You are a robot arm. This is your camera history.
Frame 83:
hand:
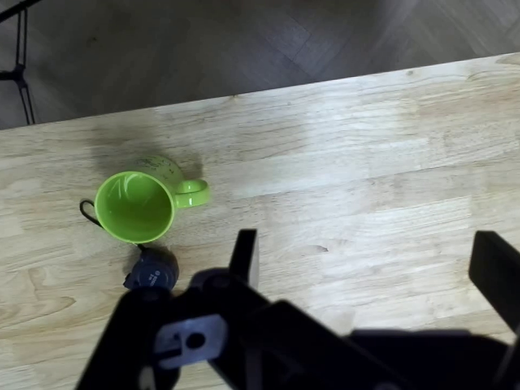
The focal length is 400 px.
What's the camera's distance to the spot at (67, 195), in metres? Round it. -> 0.55
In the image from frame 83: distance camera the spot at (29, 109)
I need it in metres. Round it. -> 1.18
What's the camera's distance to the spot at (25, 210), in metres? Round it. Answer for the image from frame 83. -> 0.55
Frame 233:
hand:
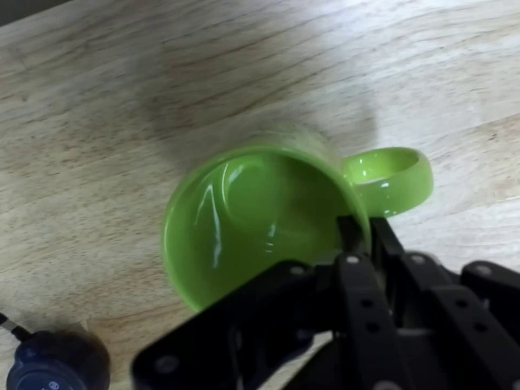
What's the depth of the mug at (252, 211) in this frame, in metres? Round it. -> 0.24
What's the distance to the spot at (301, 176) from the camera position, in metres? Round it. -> 0.24
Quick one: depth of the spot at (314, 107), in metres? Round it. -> 0.24
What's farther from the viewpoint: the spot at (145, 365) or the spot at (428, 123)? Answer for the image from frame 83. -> spot at (428, 123)
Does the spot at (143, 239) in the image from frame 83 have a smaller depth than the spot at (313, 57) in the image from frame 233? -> no
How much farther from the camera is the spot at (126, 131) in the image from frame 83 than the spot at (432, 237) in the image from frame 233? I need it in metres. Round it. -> 0.27
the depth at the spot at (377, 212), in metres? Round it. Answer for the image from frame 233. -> 0.17
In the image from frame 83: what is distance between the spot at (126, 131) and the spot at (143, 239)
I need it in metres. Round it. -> 0.15
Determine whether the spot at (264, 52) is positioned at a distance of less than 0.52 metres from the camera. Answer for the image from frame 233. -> yes
